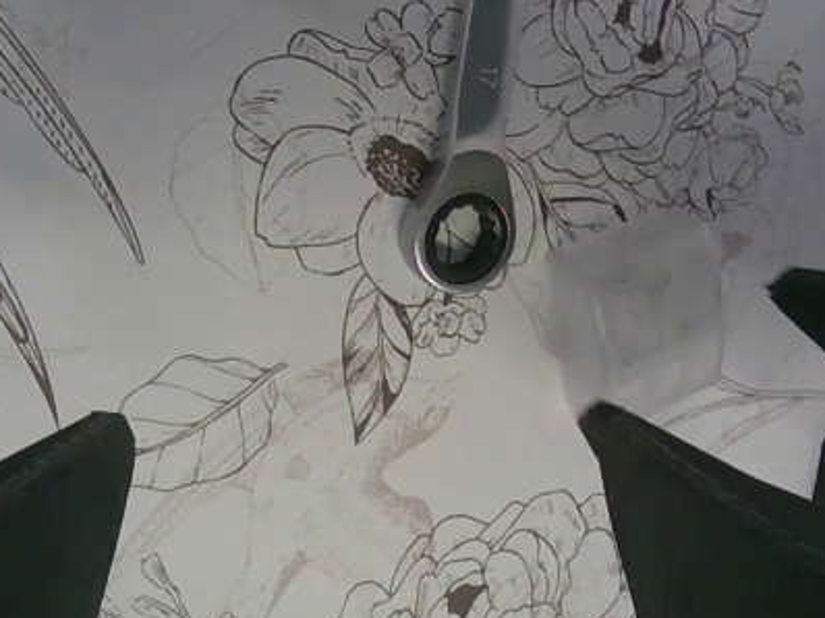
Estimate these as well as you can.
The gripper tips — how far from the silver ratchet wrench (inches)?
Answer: 4.1
